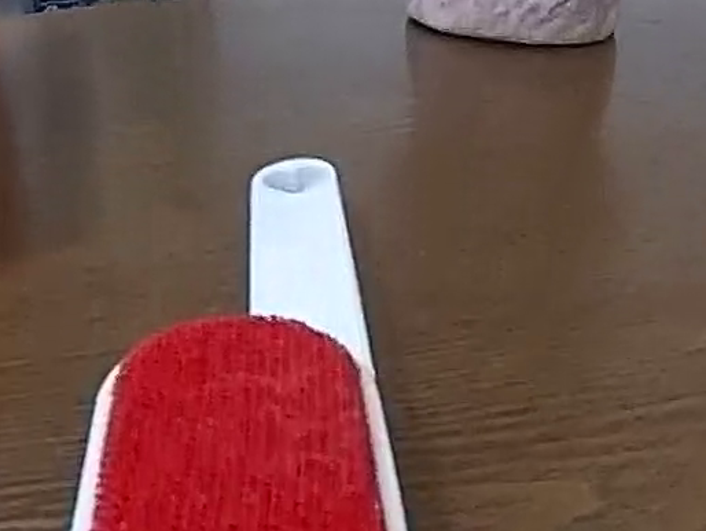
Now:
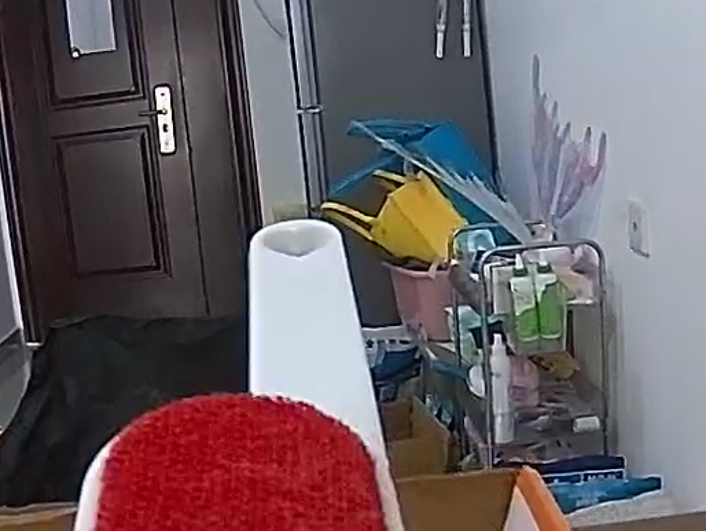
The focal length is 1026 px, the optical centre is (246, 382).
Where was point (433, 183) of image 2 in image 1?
out of view
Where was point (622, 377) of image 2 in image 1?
out of view
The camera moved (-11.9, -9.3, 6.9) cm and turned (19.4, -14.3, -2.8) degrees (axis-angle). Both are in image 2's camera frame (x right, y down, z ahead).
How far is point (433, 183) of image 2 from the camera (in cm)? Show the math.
In image 1: out of view, so can't triangulate
Depth: about 251.7 cm
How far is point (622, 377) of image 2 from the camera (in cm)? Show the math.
In image 1: out of view, so can't triangulate
Depth: about 185.5 cm
